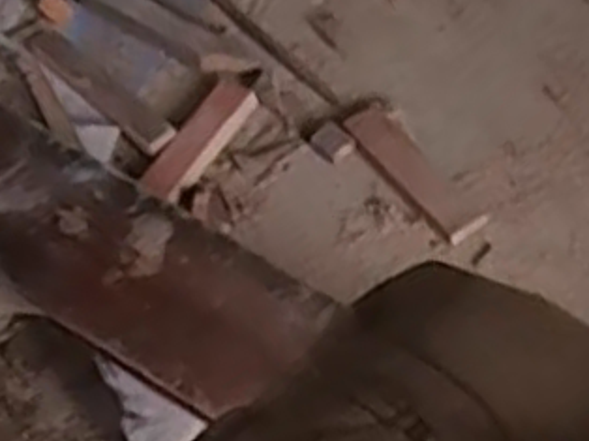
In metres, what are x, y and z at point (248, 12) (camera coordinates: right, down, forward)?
(-0.043, -0.195, 1.103)

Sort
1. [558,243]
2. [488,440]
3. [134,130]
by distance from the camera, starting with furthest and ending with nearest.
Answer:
[134,130], [558,243], [488,440]

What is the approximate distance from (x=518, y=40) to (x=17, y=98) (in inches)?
17.55

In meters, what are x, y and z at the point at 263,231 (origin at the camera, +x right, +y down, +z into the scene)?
(-0.024, 0.009, 0.951)

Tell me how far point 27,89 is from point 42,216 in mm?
218

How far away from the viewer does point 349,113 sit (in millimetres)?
995

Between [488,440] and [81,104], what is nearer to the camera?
[488,440]

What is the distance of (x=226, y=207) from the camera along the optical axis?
96.2 cm

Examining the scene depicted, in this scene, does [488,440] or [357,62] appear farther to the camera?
[357,62]

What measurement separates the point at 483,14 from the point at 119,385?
49.6 centimetres

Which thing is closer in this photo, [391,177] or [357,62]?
[391,177]

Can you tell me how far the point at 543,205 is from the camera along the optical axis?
92.4cm

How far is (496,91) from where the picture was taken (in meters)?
1.009

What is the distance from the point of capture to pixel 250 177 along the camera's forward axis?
3.196ft

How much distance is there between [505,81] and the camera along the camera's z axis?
1012mm

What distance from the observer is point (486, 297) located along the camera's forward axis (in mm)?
394

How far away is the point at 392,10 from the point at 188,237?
353mm

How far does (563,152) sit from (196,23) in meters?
0.361

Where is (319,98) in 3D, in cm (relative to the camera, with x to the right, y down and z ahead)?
(2.2, -10.6, 102.1)

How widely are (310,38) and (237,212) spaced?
7.95 inches

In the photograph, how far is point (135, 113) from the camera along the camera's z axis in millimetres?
1012

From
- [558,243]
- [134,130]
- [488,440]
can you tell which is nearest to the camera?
[488,440]

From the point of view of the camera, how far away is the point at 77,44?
106.1 centimetres
